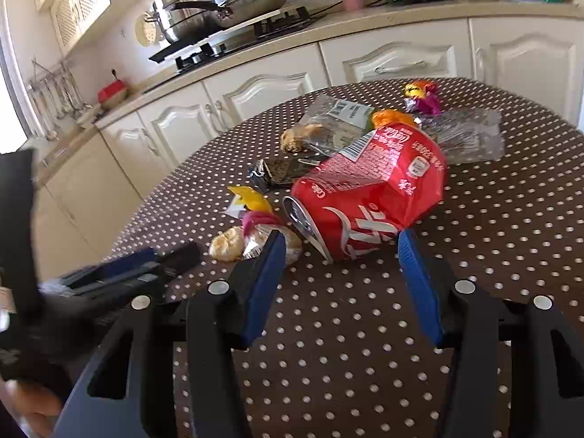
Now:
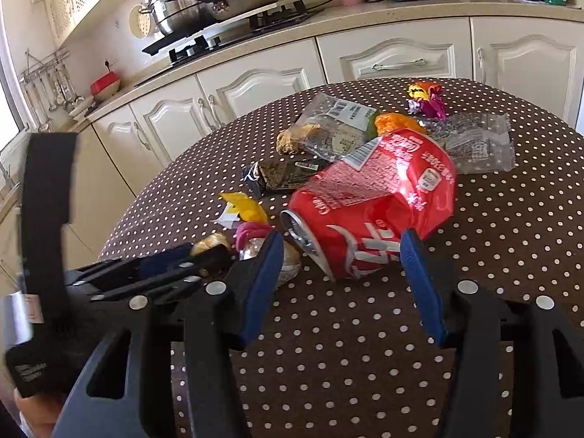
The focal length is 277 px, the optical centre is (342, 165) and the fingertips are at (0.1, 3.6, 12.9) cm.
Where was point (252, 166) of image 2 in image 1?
[257, 163]
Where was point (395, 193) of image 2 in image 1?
[388, 180]
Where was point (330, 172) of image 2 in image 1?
[329, 164]
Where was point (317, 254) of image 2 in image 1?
[315, 237]
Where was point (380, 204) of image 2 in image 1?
[374, 191]
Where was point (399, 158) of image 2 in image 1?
[391, 148]
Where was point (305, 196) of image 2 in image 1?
[305, 184]
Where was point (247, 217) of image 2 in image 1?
[253, 207]
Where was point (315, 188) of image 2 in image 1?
[314, 177]
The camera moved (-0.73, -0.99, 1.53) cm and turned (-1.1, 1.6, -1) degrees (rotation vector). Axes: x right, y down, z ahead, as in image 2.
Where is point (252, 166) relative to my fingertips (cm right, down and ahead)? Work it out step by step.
Match in image 1: (257, 163)
Lens distortion: small
Without the rotation = (257, 163) rotated by (1.1, -1.6, 1) degrees = (249, 156)
Parallax in y = 156 − 166 = -10 px
Pixels from centre = 156 − 165 = -9 px
Depth = (focal length × move down − pixels from centre × move ahead) ÷ parallax = (277 × (-0.99) − (-9) × 1.53) ÷ (-10) = (-274.23 − (-13.77)) ÷ (-10) = -260.46 ÷ (-10) = 26.0 cm
Right of the camera ≈ -8.8 cm
Down from the camera ≈ 0.2 cm
From the fingertips = (right, down, depth) − fingertips = (-8.8, 0.2, 26.0) − (0.1, 3.6, 12.9) = (-8.9, -3.4, 13.1) cm
Between the fingers? no
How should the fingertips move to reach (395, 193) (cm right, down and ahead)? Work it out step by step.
Match in image 1: (388, 180)
Lens distortion: small
Without the rotation = (388, 180) rotated by (1.1, -1.6, 1) degrees = (380, 175)
Parallax in y = 175 − 193 = -18 px
Pixels from centre = 175 − 165 = 10 px
Depth = (focal length × move down − pixels from centre × move ahead) ÷ parallax = (277 × (-0.99) − 10 × 1.53) ÷ (-18) = (-274.23 − 15.3) ÷ (-18) = -289.53 ÷ (-18) = 16.1 cm
Right of the camera = (x − centre x) × depth ÷ focal length = (395 − 342) × 16.1 ÷ 277 = 3.1 cm
Down from the camera = (y − centre y) × depth ÷ focal length = (193 − 165) × 16.1 ÷ 277 = 1.6 cm
From the fingertips = (right, down, depth) − fingertips = (3.1, 1.6, 16.1) − (0.1, 3.6, 12.9) = (3.0, -2.0, 3.2) cm
Between the fingers? no
